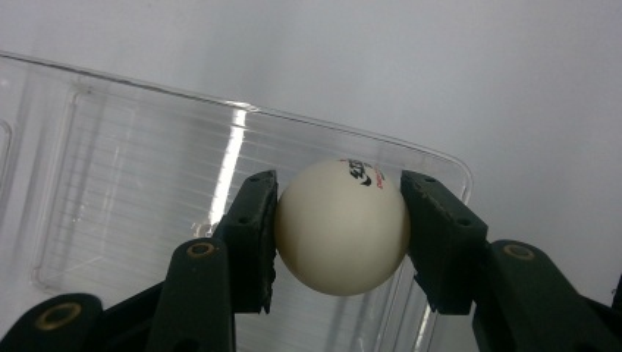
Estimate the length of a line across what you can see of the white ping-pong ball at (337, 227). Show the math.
Real size ≈ 3.3 cm
Opposite edges: (275, 227), (410, 227)
Apparent size = 410 - 275 = 135 px
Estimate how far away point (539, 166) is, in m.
0.198
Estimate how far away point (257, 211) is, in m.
0.070
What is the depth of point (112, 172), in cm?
23.1
